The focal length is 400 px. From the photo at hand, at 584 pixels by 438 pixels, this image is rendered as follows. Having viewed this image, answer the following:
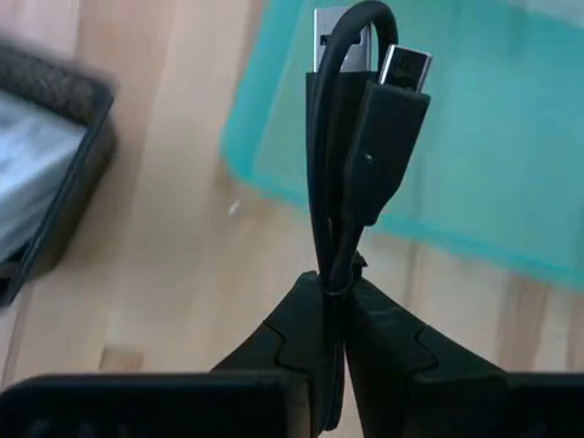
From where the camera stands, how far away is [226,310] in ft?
0.71

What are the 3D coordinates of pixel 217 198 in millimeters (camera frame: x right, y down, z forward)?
(-42, -11, 225)

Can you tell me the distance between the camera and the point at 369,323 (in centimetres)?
7.5

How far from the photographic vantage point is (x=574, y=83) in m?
0.24

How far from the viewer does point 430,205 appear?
0.23 m

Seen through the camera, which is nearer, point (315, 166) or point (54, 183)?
point (315, 166)

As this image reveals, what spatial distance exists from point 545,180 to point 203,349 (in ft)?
0.73

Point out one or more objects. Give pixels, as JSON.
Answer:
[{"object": "folded black USB cable", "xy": [357, 134]}]

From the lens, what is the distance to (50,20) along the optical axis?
234 mm

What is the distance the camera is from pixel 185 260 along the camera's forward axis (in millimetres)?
220

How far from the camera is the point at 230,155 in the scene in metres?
0.23

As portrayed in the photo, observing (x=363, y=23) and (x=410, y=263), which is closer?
(x=363, y=23)

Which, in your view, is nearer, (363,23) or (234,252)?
(363,23)

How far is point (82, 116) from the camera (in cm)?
19.7

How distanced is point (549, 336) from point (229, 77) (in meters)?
0.24

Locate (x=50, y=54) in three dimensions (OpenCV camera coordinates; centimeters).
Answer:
(-14.1, -9.7, 23.1)

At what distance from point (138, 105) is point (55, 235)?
0.09m
